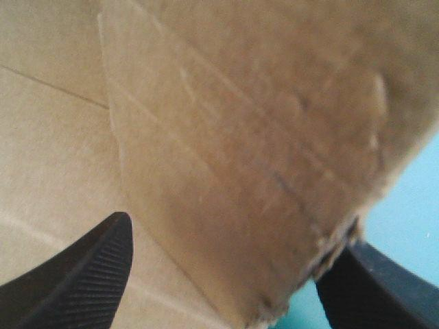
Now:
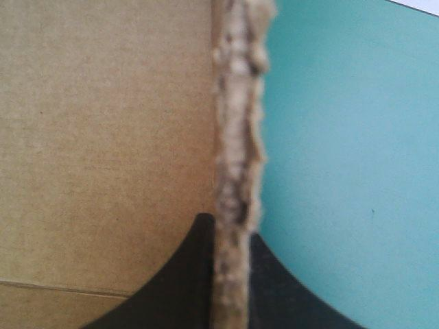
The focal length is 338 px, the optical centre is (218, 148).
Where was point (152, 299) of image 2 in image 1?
on the gripper
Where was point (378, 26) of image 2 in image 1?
out of view
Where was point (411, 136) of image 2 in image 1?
out of view
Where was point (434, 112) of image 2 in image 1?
out of view
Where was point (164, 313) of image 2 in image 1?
on the gripper
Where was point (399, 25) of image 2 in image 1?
out of view
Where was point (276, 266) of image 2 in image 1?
on the gripper
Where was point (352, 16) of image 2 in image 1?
out of view
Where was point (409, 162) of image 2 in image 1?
out of view
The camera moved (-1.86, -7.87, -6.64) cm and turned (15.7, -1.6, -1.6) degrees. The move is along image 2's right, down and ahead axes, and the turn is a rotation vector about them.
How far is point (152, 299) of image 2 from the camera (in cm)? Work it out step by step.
In image 1: it moves with the camera, so can't triangulate
Estimated depth ≈ 6.9 cm
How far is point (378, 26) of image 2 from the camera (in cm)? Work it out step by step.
In image 1: out of view, so can't triangulate
Estimated depth ≈ 36.1 cm
